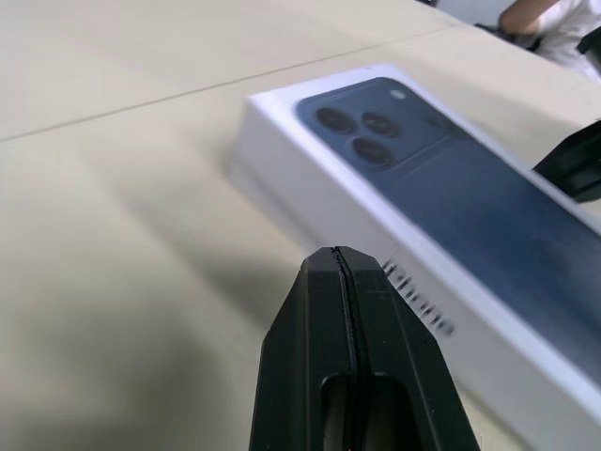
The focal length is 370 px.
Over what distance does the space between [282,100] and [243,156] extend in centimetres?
2.8

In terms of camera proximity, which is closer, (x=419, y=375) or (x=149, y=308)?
(x=419, y=375)

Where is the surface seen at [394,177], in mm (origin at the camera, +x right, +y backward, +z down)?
(33, -128, -17)

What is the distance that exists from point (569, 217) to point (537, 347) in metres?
0.079

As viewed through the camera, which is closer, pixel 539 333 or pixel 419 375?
pixel 419 375

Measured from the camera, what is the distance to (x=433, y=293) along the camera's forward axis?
0.355ft

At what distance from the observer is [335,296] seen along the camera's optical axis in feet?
0.228

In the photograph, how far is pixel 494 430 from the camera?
0.383 ft

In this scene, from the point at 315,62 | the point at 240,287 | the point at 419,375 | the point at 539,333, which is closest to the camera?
the point at 419,375

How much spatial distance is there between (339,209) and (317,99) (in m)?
0.050

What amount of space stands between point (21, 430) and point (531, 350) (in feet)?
0.447

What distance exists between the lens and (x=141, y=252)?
13.5 cm

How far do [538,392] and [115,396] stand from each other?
0.119 metres

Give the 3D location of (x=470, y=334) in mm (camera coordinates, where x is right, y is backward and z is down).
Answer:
(49, -107, 31)

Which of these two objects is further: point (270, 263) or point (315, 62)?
point (315, 62)

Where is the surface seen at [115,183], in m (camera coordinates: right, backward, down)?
(-0.079, -0.158, -0.019)

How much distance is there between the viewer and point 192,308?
123mm

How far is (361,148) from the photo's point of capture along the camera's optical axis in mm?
133

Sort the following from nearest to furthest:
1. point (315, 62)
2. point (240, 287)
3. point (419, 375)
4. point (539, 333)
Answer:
point (419, 375) → point (539, 333) → point (240, 287) → point (315, 62)

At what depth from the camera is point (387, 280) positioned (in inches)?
2.91

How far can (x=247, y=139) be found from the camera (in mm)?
144

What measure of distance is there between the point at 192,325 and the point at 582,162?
189 mm

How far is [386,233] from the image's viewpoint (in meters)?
0.112
